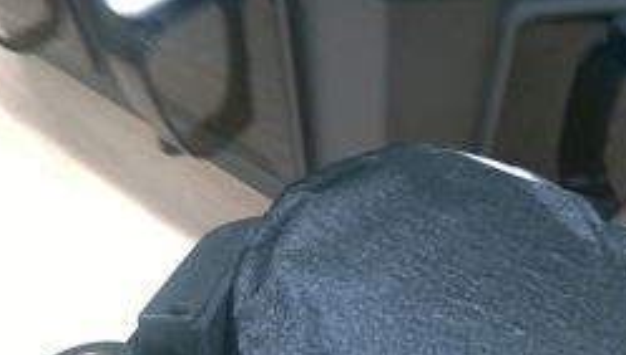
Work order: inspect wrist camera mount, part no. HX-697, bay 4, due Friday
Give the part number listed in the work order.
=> HX-697
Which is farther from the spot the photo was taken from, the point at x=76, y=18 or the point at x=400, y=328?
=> The point at x=76, y=18
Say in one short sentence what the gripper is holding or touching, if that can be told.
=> A dark, rounded thing with a rough-looking surface fills the foreground, but it isn't clear whether the gripper is holding it.
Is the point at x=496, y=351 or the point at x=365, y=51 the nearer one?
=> The point at x=496, y=351
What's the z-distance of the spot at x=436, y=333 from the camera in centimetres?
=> 6.4 cm
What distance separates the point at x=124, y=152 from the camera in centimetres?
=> 29.4 cm
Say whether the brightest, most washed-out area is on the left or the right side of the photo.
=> The left side
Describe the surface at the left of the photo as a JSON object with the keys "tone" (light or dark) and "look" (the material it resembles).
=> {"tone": "light", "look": "wood"}
